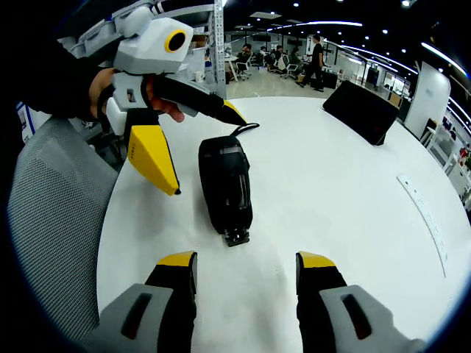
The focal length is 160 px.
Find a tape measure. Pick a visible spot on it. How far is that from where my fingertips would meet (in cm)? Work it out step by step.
Where the fingertips would meet: at (246, 252), depth ~ 12.5 cm
Tape measure: at (226, 187), depth ~ 13.6 cm
Ahead = object depth - fingertip depth = 13.6 - 12.5 = 1.1 cm
Right of the fingertips ~ -1.7 cm
Down from the fingertips ~ -5.6 cm
Distance = sqrt(ahead**2 + right**2 + down**2) = sqrt(1.1**2 + (-1.7)**2 + (-5.6)**2) = 6.0 cm
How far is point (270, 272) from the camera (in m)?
0.14
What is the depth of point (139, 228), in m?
0.17
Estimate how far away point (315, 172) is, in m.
0.23
